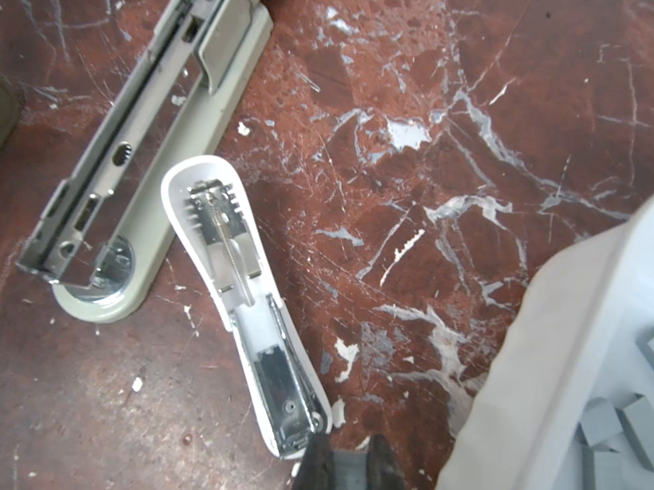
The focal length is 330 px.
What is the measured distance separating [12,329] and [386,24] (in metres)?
0.215

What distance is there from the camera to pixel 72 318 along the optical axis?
0.477 ft

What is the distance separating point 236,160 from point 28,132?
0.094 meters

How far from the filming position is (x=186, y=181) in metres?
0.133

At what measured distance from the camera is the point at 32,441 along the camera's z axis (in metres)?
0.137

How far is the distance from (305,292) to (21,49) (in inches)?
6.76

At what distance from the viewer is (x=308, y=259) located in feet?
0.495

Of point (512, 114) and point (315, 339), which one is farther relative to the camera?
point (512, 114)

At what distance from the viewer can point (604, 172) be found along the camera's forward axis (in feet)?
0.526

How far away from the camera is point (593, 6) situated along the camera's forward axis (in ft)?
0.582

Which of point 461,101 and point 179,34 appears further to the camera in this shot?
point 461,101

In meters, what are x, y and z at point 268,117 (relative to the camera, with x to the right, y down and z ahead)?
(-0.027, -0.056, 0.163)

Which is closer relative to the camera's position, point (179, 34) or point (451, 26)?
point (179, 34)

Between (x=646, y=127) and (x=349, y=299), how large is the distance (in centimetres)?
17.4

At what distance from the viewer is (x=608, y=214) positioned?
156mm

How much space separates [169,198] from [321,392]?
0.093 meters

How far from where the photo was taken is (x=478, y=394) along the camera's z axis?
0.134 m

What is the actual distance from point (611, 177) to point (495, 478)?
14.9cm

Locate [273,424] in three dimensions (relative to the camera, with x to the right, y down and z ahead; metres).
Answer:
(-0.020, 0.064, 0.124)

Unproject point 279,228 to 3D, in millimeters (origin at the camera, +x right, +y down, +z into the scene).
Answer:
(-21, -7, 153)

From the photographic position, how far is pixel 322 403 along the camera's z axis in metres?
0.132
